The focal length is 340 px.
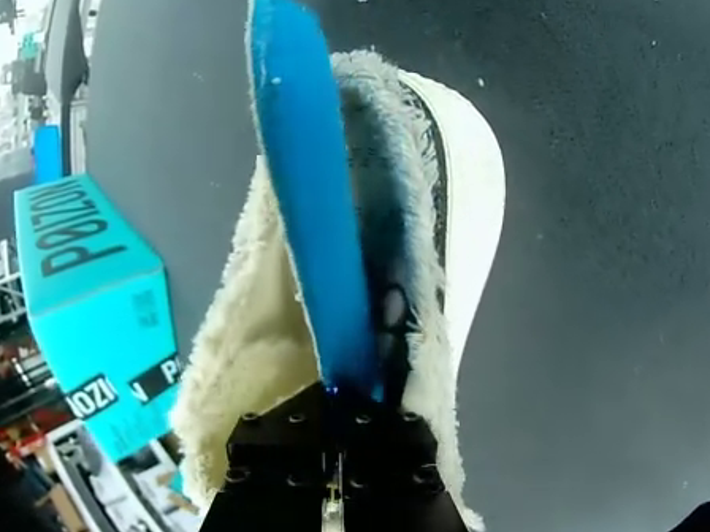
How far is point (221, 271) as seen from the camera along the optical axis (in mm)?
236

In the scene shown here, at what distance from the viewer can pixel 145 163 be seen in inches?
10.80

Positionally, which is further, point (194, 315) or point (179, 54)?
point (194, 315)

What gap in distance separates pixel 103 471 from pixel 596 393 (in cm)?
251.0

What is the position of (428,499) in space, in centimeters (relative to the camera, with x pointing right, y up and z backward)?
(1.8, -5.4, -6.3)

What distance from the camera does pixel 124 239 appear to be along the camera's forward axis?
31.4cm

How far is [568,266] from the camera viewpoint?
10.4 centimetres

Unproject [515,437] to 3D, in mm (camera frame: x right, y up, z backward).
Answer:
(80, -83, -134)

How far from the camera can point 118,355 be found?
28.4 cm

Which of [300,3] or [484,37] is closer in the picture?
[484,37]

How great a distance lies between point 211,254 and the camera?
0.783 ft

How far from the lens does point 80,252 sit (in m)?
0.272

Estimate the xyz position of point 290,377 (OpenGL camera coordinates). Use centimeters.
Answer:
(-2.2, -4.0, -11.2)

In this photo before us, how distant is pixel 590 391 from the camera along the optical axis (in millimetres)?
108

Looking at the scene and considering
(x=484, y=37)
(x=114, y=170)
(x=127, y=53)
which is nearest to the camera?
(x=484, y=37)

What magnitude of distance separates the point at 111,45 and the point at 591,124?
510mm

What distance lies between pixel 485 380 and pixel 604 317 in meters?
0.061

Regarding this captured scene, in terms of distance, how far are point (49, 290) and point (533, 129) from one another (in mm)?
369

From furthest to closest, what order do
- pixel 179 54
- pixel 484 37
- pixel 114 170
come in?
pixel 114 170 → pixel 179 54 → pixel 484 37

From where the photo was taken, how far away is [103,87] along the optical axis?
321mm

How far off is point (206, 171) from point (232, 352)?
0.154 meters

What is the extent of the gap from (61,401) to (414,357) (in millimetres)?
2781

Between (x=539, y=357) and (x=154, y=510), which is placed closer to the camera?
(x=539, y=357)
